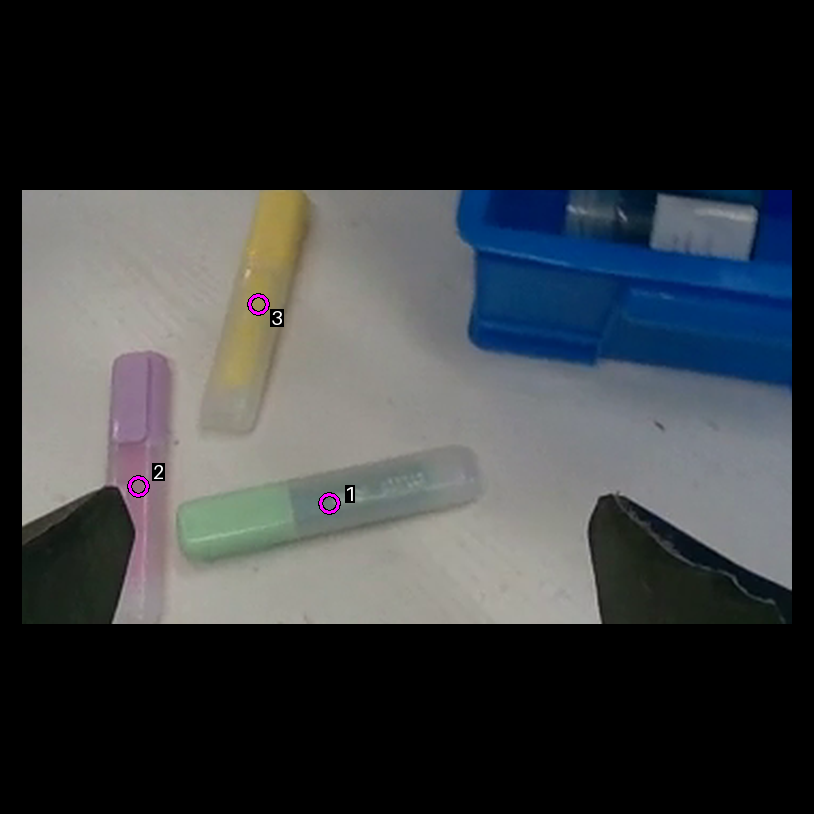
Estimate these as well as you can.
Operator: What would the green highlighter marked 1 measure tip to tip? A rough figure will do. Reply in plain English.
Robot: It's 119 mm long.
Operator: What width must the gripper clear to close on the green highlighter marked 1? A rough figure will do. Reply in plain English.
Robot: It measures about 24 mm.
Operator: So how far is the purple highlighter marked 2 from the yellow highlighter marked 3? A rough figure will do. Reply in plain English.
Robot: roughly 92 mm
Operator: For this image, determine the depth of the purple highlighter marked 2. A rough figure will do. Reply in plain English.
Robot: Estimated at 336 mm.
